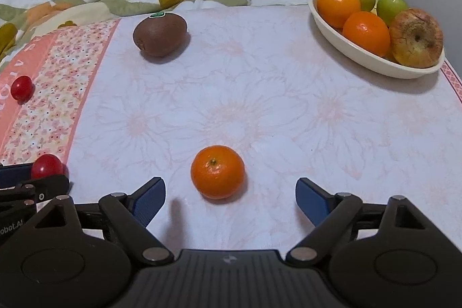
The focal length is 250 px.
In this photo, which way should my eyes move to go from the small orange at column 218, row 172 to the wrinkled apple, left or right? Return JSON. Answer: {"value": "right"}
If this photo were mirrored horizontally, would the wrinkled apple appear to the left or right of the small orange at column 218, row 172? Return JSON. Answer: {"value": "left"}
